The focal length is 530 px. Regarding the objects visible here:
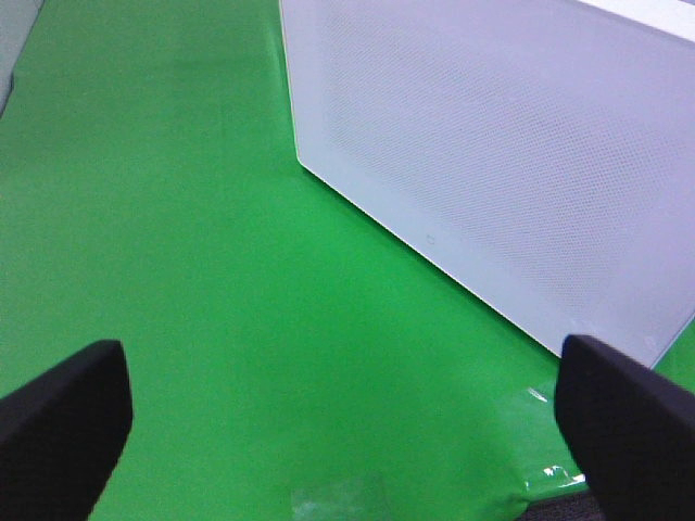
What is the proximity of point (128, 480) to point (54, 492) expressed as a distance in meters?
0.296

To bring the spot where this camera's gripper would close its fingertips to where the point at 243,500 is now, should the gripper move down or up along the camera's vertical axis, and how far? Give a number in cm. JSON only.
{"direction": "down", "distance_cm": 13.3}

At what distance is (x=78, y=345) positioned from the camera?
421 millimetres

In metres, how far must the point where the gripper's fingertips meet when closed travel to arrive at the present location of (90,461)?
0.053

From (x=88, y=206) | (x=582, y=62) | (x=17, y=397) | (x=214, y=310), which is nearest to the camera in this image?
(x=17, y=397)

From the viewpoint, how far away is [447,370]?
394 mm

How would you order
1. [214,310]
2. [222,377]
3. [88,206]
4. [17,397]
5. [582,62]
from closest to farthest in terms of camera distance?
[17,397], [582,62], [222,377], [214,310], [88,206]

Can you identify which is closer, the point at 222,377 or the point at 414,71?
the point at 414,71

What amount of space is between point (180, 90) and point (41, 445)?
64.0 centimetres

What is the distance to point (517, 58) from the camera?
28.9 cm

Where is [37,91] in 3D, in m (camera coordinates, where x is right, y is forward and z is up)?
(-0.387, 0.681, 0.183)

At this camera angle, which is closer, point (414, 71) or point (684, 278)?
point (684, 278)

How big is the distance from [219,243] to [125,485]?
0.695 feet

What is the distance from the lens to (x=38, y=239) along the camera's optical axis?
50.3 centimetres

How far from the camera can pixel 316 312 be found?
0.434 meters

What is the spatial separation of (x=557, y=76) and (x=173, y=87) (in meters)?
0.526

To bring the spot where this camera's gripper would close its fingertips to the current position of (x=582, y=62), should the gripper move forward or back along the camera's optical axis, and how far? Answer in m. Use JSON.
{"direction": "forward", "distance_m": 0.141}

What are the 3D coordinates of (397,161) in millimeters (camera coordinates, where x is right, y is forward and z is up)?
(41, 420, 59)

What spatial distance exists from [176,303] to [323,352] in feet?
0.436

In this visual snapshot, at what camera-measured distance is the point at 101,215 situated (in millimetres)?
523

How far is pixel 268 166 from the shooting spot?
1.846 feet

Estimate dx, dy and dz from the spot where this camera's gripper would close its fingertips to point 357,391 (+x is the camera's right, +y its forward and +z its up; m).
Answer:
(0.009, 0.265, -0.079)

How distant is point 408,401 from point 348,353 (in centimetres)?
5.8

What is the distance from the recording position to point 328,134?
480mm

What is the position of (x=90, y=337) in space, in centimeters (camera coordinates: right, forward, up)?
(-20.1, 42.6, -7.9)

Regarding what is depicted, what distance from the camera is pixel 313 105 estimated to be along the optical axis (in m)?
0.476
